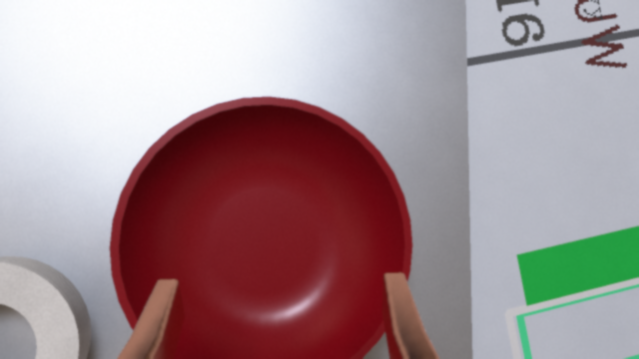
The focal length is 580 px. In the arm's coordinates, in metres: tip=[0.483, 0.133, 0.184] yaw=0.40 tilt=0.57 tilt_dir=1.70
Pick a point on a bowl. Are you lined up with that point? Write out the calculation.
Bowl: pixel (264, 231)
Where the gripper would land: (260, 258)
Error right in the image ≈ 0.001 m
Error up in the image ≈ 0.010 m
Image right, in the arm's axes = (cos(yaw), sin(yaw)) = (cos(0.40), sin(0.40)) = (0.921, 0.389)
Image up, in the arm's axes = (-sin(yaw), cos(yaw)) = (-0.389, 0.921)
Move = error right * image right + error up * image up = 0.001 * (0.921, 0.389) + 0.010 * (-0.389, 0.921) = (-0.003, 0.010) m
New position = tip + move = (0.483, 0.133) + (-0.003, 0.010) = (0.480, 0.143) m
Distance to move = sqrt((-0.003)^2 + 0.010^2) = 0.010 m
Lined up (within 0.02 m)? 0.010 < 0.02, so yes
